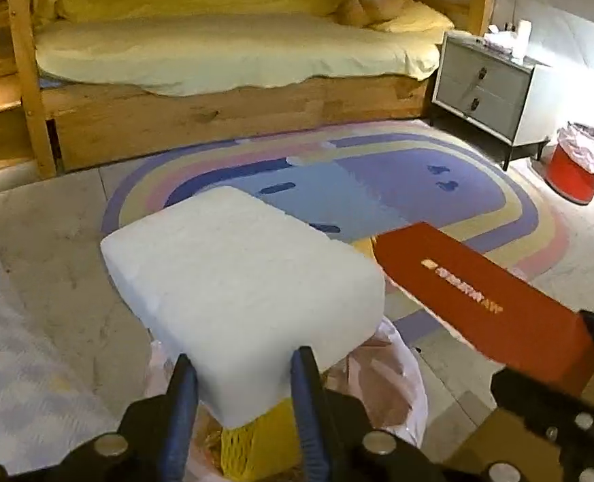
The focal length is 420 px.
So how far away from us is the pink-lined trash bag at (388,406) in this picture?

40.0 cm

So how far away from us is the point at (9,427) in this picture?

15.8 cm

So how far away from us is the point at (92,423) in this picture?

19.1 cm

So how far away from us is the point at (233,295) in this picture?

12.7 cm

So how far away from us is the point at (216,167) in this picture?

123.1 cm

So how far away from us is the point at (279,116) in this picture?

141.2 cm

